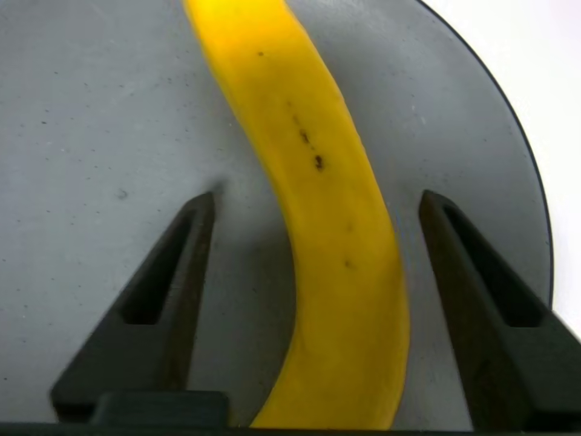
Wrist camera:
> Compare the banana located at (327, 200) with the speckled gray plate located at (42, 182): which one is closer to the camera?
the banana
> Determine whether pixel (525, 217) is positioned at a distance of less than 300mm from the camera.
yes
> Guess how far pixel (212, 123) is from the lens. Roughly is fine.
168mm
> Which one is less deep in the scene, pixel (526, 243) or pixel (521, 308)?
pixel (521, 308)
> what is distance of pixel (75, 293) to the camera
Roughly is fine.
142mm
